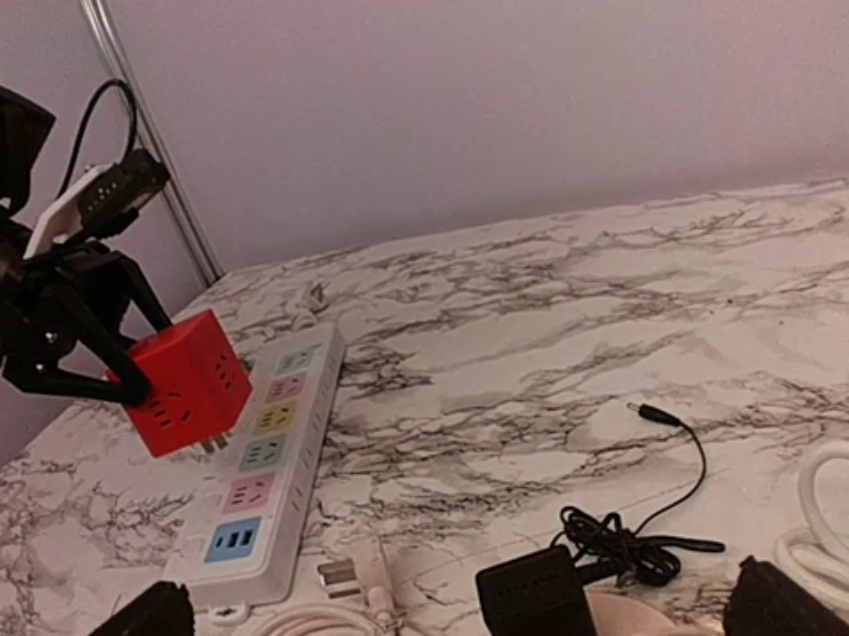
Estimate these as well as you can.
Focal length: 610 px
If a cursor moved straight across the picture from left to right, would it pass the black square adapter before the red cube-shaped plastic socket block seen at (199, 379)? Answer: no
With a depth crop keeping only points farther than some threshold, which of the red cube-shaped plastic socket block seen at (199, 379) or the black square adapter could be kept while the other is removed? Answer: the red cube-shaped plastic socket block
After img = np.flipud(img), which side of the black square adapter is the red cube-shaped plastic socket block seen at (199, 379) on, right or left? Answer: left
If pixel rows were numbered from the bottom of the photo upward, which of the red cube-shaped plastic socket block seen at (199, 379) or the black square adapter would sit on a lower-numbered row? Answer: the black square adapter
